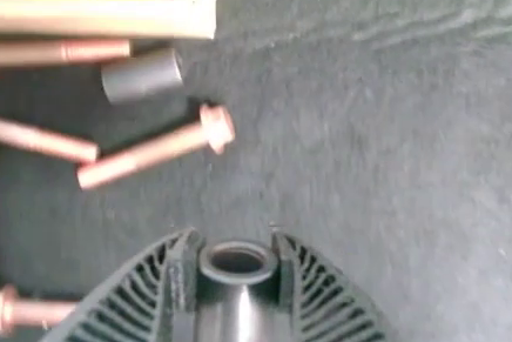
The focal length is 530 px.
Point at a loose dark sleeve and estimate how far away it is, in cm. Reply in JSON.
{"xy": [141, 75], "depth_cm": 24.0}
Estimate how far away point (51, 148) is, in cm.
25.5
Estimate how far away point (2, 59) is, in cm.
25.3
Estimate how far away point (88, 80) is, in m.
0.259
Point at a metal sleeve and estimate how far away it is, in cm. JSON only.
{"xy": [228, 329], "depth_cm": 12.0}
